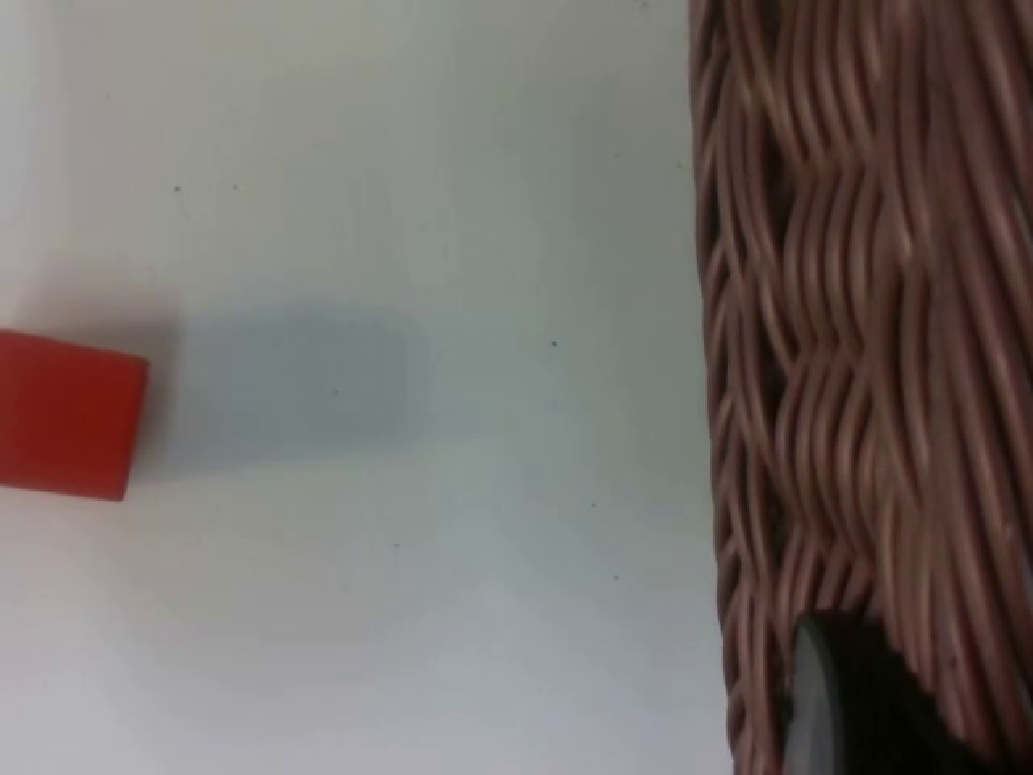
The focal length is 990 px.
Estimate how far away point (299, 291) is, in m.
0.248
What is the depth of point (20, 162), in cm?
22.0
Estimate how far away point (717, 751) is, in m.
0.309
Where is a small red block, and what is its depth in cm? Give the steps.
Position in the image: (65, 412)
Edges: (51, 492), (76, 343)
Apparent size = √((76 - 51)² + (492 - 343)²) = 151 px
True size ≈ 3.0 cm
Depth = focal length · true size / apparent size = 990 · 3.0 / 151 = 19.7 cm
